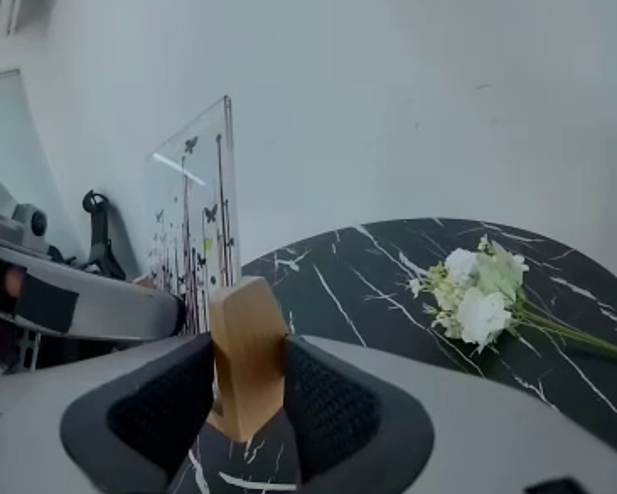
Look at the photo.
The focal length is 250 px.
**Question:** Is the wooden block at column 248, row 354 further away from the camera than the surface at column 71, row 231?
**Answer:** No

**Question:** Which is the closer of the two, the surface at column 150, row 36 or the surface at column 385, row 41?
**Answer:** The surface at column 385, row 41

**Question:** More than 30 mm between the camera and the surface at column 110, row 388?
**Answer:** Yes

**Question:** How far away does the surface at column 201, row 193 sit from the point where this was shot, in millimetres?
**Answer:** Around 102 mm

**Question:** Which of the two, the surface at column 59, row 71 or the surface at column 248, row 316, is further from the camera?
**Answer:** The surface at column 59, row 71

